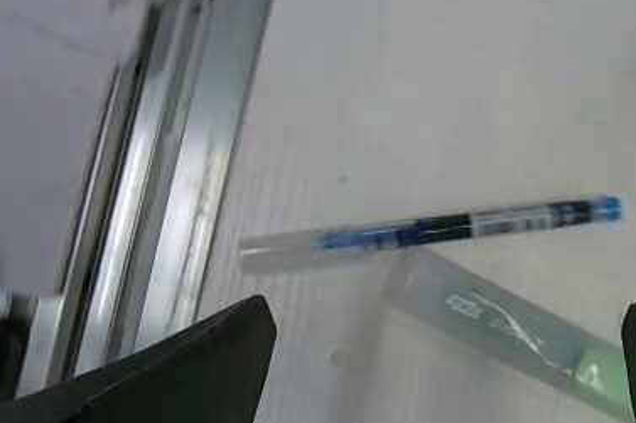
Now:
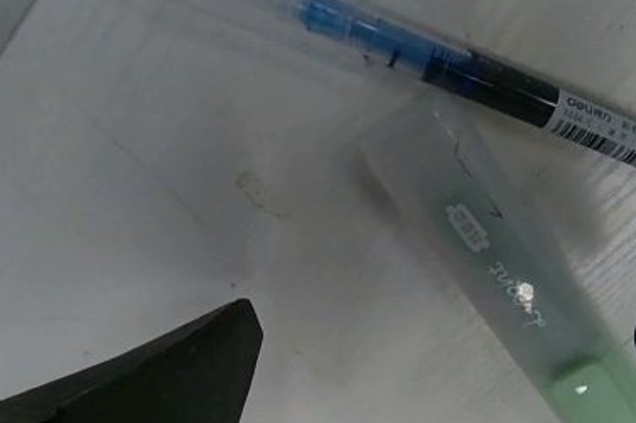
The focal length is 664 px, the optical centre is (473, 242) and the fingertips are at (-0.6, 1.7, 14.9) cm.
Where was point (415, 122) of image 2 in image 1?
[405, 267]
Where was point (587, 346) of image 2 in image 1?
[579, 344]
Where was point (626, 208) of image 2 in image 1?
[552, 257]
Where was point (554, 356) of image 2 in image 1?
[564, 362]
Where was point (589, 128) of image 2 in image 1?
[495, 221]
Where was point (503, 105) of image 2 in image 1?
[446, 237]
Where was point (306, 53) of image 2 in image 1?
[334, 267]
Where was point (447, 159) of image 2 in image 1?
[432, 276]
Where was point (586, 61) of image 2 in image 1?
[473, 194]
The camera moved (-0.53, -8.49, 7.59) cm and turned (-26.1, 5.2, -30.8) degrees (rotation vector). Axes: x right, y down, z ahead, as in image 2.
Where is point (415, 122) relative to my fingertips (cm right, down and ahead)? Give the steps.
In image 1: (405, 267)
Lens distortion: small
Without the rotation = (405, 267) rotated by (26.1, -5.2, 30.8) degrees = (419, -102)
Disparity in y = -102 - 122 = -224 px
Pixels from centre = -102 - 242 = -344 px
Depth = (focal length * move down - pixels from centre * move ahead) / disparity = (664 * (-8.49) - (-344) * 7.59) / (-224) = (-5637.36 - (-2610.96)) / (-224) = -3026.4 / (-224) = 13.5 cm
Right of the camera = (x - centre x) * depth / focal length = (415 - 473) * 13.5 / 664 = -1.2 cm
Down from the camera = (y - centre y) * depth / focal length = (122 - 242) * 13.5 / 664 = -2.4 cm
From the fingertips = (right, down, depth) - fingertips = (-1.2, -2.4, 13.5) - (-0.6, 1.7, 14.9) = (-0.6, -4.1, -1.4) cm
Would closing now pinch that exact spot? no
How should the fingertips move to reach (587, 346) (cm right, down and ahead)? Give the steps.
In image 1: (579, 344)
Lens distortion: small
Without the rotation = (579, 344) rotated by (26.1, -5.2, 30.8) degrees = (535, 75)
Disparity in y = 75 - 346 = -271 px
Pixels from centre = 75 - 242 = -167 px
Depth = (focal length * move down - pixels from centre * move ahead) / disparity = (664 * (-8.49) - (-167) * 7.59) / (-271) = (-5637.36 - (-1267.53)) / (-271) = -4369.83 / (-271) = 16.1 cm
Right of the camera = (x - centre x) * depth / focal length = (587 - 473) * 16.1 / 664 = 2.8 cm
Down from the camera = (y - centre y) * depth / focal length = (346 - 242) * 16.1 / 664 = 2.5 cm
From the fingertips = (right, down, depth) - fingertips = (2.8, 2.5, 16.1) - (-0.6, 1.7, 14.9) = (3.4, 0.8, 1.2) cm
Would closing now pinch that exact spot? maybe
